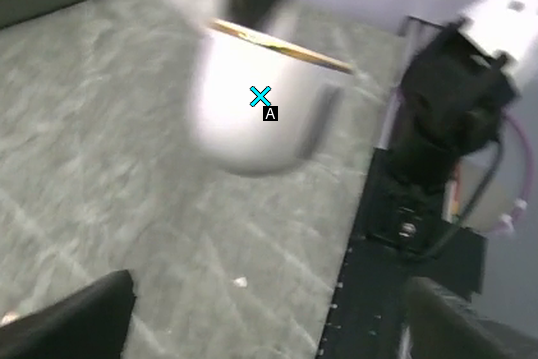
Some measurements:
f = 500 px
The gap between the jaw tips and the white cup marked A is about 0.068 m.
